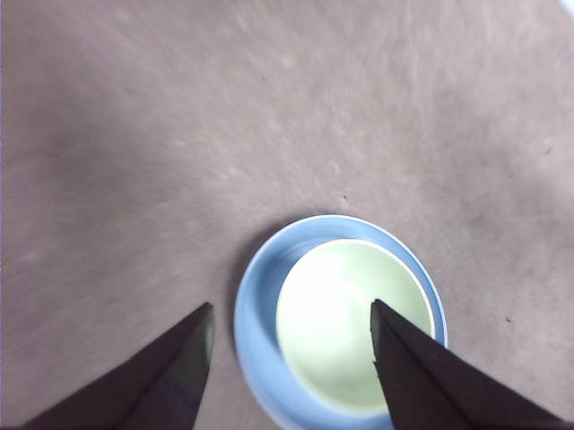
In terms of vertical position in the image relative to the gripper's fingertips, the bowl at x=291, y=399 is further down.
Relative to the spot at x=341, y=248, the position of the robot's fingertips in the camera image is lower.
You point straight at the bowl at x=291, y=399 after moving 3mm left and 190mm down.
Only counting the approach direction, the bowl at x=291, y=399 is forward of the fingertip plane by 159mm.
